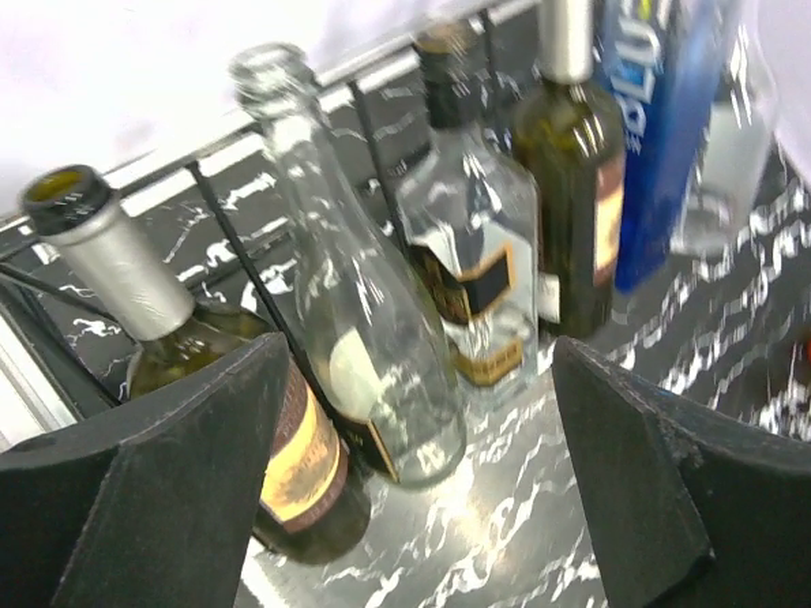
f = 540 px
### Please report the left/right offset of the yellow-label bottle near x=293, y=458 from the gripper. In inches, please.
Measured sideways from the fingers, the position of the yellow-label bottle near x=293, y=458 is 2.6 inches left.

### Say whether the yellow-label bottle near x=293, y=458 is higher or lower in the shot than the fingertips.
The yellow-label bottle near x=293, y=458 is lower in the shot.

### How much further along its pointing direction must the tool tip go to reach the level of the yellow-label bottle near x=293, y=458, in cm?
The approach-axis offset between the TCP and the yellow-label bottle near x=293, y=458 is 2.4 centimetres.

